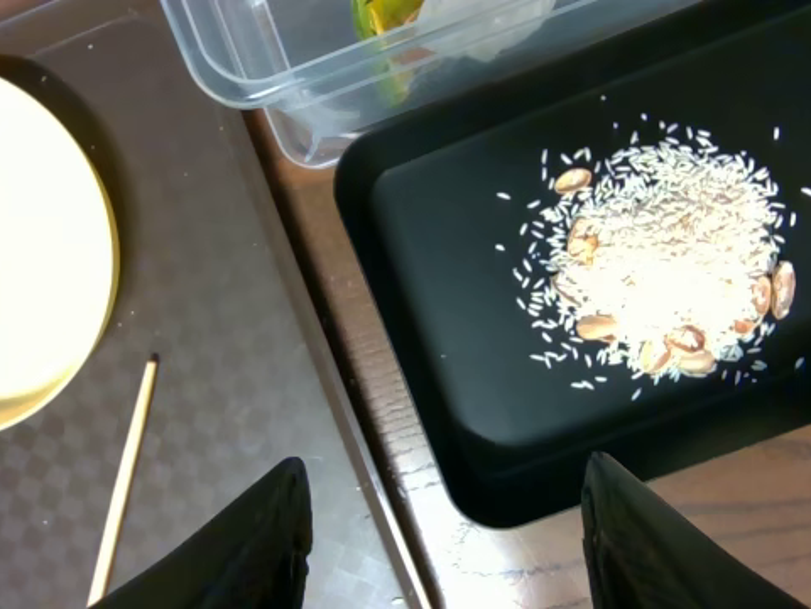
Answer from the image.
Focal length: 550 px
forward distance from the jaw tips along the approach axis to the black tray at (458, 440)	157 millimeters
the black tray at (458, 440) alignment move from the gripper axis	right: 11 millimeters; down: 112 millimeters
